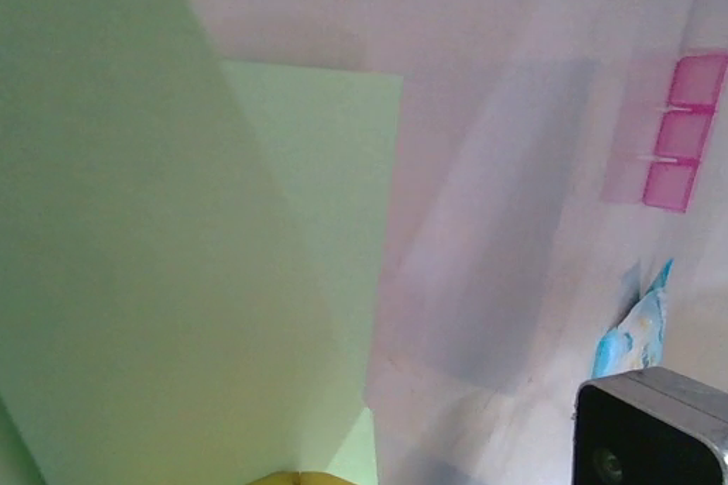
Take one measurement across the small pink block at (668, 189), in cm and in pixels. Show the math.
Real span ≈ 2.6 cm
Edges: (664, 209), (674, 163)
Apparent span = √((674 - 664)² + (209 - 163)²) = 47 px
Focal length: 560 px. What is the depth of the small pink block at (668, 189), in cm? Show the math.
Depth = focal length × real span / apparent span = 560 × 2.6 / 47 = 31.0 cm
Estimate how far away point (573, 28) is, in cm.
15.8
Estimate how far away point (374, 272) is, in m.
0.101
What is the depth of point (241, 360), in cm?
8.9
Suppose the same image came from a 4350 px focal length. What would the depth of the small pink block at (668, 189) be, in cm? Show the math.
Depth = focal length × real span / apparent span = 4350 × 2.6 / 47 = 240.6 cm
